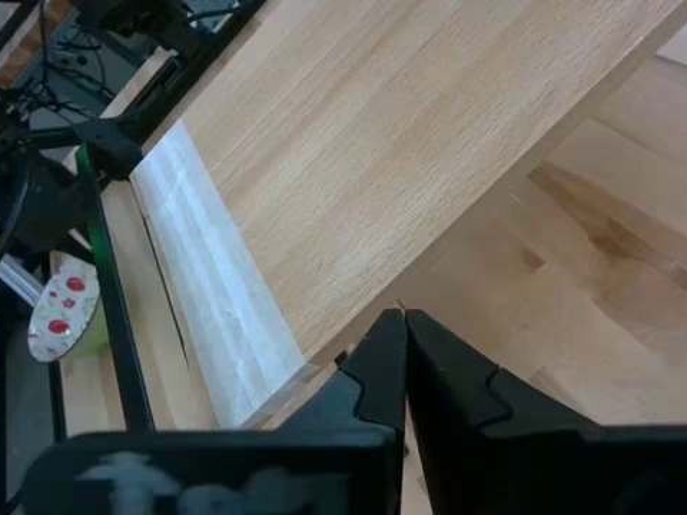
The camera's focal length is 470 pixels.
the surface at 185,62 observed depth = 63.9 centimetres.
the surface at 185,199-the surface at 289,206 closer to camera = The surface at 289,206.
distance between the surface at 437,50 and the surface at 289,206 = 8.8 centimetres.
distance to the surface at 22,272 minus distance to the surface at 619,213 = 37.5 centimetres.
